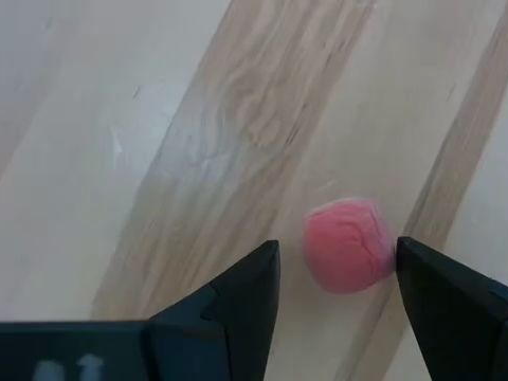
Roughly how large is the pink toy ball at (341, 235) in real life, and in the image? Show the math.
True size ≈ 3.1 cm
Edge pixels: (327, 204), (365, 288)
Apparent size = √((365 − 327)² + (288 − 204)²) = 92 px
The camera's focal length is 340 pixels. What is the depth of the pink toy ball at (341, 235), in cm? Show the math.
Depth = focal length × true size ÷ apparent size = 340 × 3.1 ÷ 92 = 11.5 cm
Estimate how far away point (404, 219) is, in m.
0.120
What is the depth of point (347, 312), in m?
0.119
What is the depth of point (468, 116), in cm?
12.2
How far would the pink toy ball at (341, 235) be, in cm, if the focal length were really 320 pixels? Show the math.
Depth = focal length × true size ÷ apparent size = 320 × 3.1 ÷ 92 = 10.8 cm
